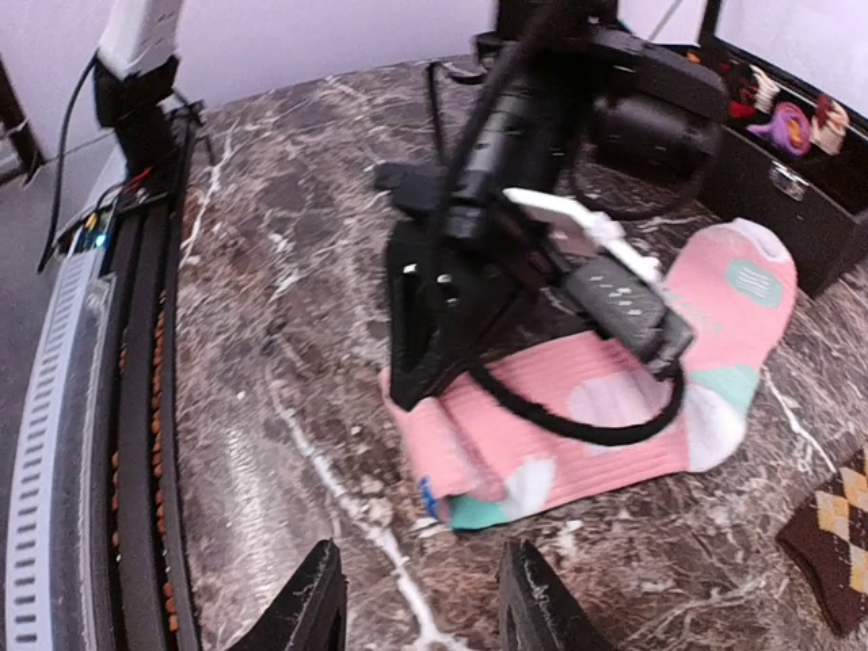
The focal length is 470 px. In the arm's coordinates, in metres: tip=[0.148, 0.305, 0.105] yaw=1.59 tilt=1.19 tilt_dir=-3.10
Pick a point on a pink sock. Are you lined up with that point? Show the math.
Pink sock: pixel (574, 373)
Going straight down, the gripper lands at: (433, 615)
Gap right in the picture ~ 0.073 m
Gap up in the picture ~ 0.114 m
Picture right, in the arm's axes = (cos(yaw), sin(yaw)) = (cos(1.59), sin(1.59)) = (-0.019, 1.000)
Picture up, in the arm's axes = (-sin(yaw), cos(yaw)) = (-1.000, -0.019)
Move = gap right * picture right + gap up * picture up = 0.073 * (-0.019, 1.000) + 0.114 * (-1.000, -0.019) = (-0.115, 0.071) m
New position = tip + move = (0.148, 0.305) + (-0.115, 0.071) = (0.033, 0.376) m
Distance to move = sqrt((-0.115)**2 + 0.071**2) = 0.135 m
Lined up (within 0.02 m)? 0.135 >= 0.02, so no
